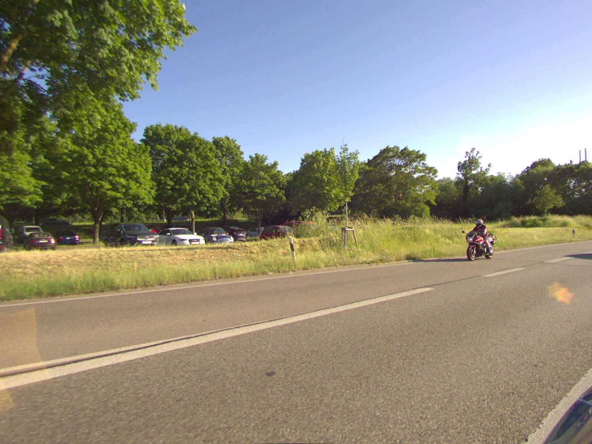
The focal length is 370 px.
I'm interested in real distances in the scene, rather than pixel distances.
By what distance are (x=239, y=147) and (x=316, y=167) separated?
850 inches

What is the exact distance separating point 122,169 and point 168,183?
193 inches

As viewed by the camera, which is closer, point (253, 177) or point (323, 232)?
point (323, 232)

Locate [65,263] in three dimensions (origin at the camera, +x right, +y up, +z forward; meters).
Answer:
(-7.08, -1.25, 11.29)

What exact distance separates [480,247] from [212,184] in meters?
29.2

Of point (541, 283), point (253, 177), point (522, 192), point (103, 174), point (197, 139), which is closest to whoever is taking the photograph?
point (541, 283)

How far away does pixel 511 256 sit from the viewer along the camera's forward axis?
15.8 meters

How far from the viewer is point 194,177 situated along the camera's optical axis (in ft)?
127

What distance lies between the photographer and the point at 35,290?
823 centimetres

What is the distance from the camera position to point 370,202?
2726 inches

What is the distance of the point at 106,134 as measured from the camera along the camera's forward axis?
31637 mm

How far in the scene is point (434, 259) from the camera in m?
14.9

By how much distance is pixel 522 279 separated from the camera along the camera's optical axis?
958cm

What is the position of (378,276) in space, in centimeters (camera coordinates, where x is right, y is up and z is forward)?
(227, -146, 1015)

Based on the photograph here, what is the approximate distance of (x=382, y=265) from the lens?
13025 millimetres

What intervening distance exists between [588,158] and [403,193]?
41881 millimetres

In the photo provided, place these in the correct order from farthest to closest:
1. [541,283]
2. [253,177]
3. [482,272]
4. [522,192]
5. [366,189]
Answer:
[522,192], [366,189], [253,177], [482,272], [541,283]

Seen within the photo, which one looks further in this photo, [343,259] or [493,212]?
[493,212]

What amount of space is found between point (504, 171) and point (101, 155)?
256 feet

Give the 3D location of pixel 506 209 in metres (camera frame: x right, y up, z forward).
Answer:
(42.73, 2.40, 74.59)

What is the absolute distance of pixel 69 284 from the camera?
342 inches

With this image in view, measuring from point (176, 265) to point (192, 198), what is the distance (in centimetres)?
2684

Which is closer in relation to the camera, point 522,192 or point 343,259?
point 343,259
